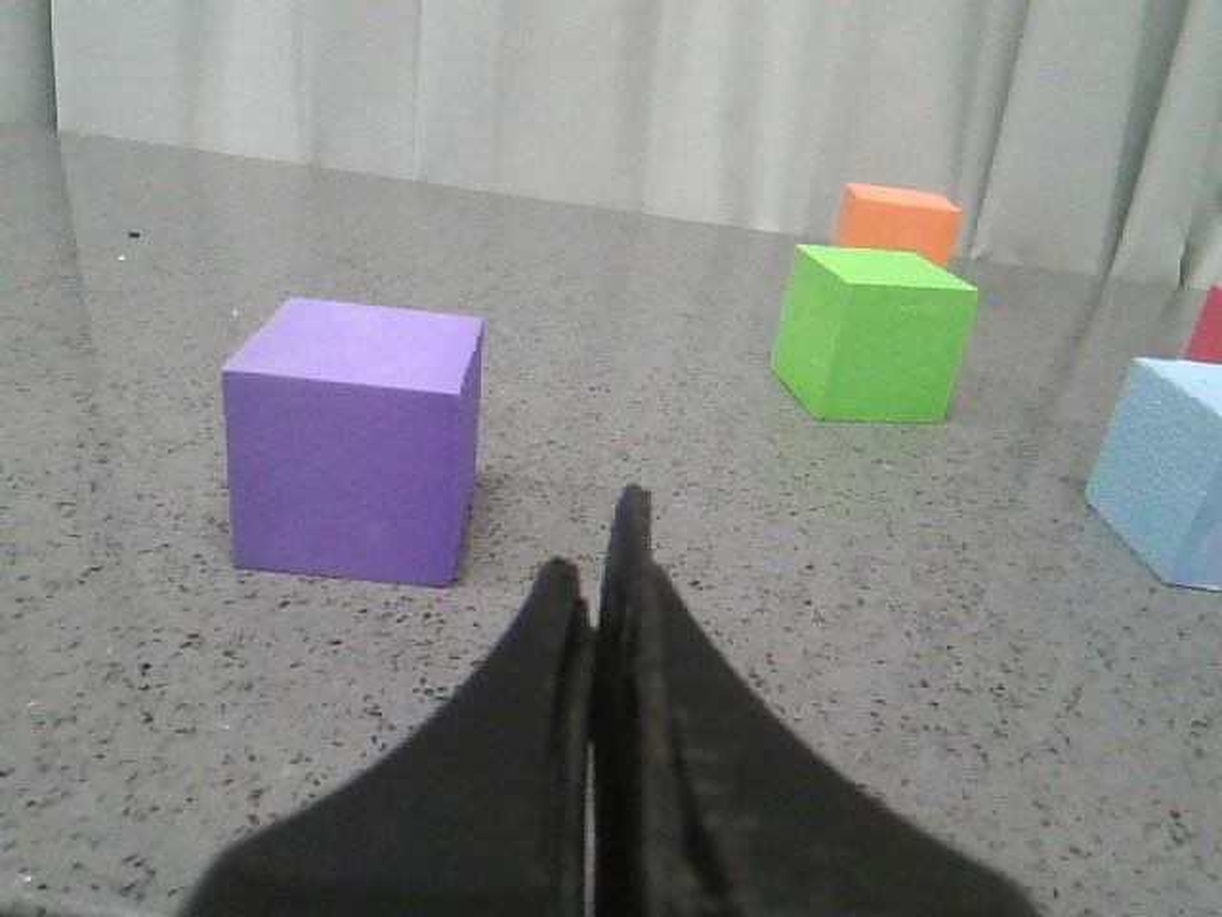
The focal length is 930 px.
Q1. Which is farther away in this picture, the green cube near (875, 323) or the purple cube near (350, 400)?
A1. The green cube.

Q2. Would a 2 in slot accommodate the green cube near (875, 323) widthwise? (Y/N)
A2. N

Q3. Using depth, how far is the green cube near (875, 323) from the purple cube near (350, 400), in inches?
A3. Estimated: 9.2 in.

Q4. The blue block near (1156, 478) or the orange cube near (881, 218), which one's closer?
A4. It looks like the blue block is nearer.

